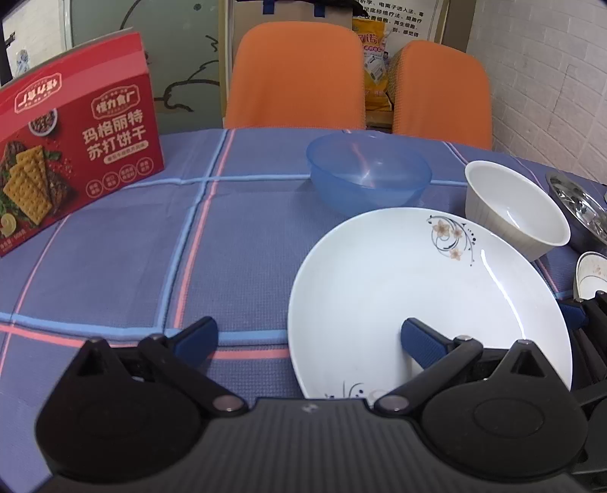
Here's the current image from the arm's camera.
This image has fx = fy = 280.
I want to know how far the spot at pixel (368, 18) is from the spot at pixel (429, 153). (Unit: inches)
38.3 inches.
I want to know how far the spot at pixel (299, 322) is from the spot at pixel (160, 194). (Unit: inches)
7.3 inches.
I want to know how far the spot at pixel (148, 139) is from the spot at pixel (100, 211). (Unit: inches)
3.2 inches.
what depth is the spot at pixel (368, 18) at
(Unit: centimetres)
83.7 centimetres.
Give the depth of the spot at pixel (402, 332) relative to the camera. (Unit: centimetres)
14.3 centimetres.
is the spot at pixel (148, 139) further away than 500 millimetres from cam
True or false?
False.
